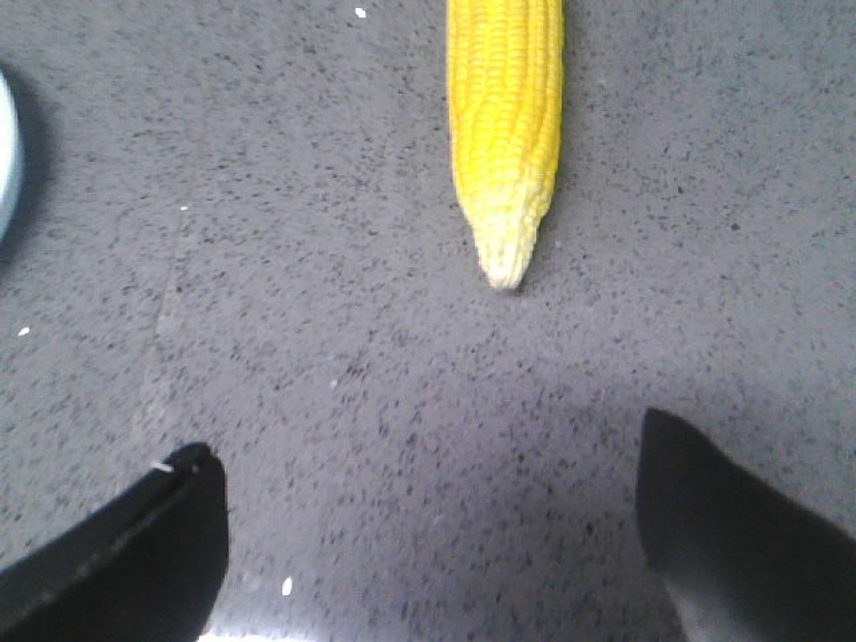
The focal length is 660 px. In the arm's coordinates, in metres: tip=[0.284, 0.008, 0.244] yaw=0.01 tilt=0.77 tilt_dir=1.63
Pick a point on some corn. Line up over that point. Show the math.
Corn: pixel (503, 47)
Going straight down, the gripper lands at: (459, 540)
Gap right in the image ~ 0.026 m
Gap up in the image ~ 0.180 m
Image right, in the arm's axes = (cos(yaw), sin(yaw)) = (cos(0.01), sin(0.01)) = (1.000, 0.010)
Image up, in the arm's axes = (-sin(yaw), cos(yaw)) = (-0.010, 1.000)
Move = gap right * image right + gap up * image up = 0.026 * (1.000, 0.010) + 0.180 * (-0.010, 1.000) = (0.024, 0.180) m
Goal = tip + move = (0.284, 0.008) + (0.024, 0.180) = (0.308, 0.188) m
Length of the move = sqrt(0.024**2 + 0.180**2) = 0.182 m
Lined up already (within 0.02 m)? 0.182 >= 0.02, so no
